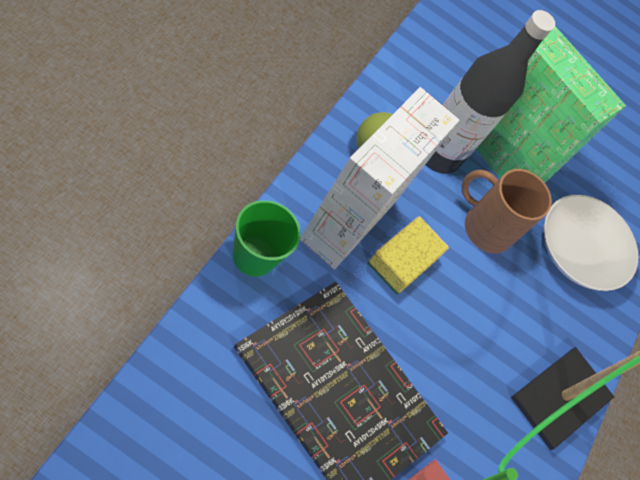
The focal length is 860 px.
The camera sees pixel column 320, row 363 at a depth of 41.7 inches.
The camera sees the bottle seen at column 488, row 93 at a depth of 43.2 inches.
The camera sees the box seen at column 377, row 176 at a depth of 37.8 inches.
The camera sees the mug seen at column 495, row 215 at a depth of 45.6 inches.
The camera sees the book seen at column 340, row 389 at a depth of 41.4 inches.
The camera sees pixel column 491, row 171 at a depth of 50.8 inches.
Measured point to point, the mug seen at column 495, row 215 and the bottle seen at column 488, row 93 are 6.6 inches apart.
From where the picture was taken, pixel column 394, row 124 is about 39.4 inches away.
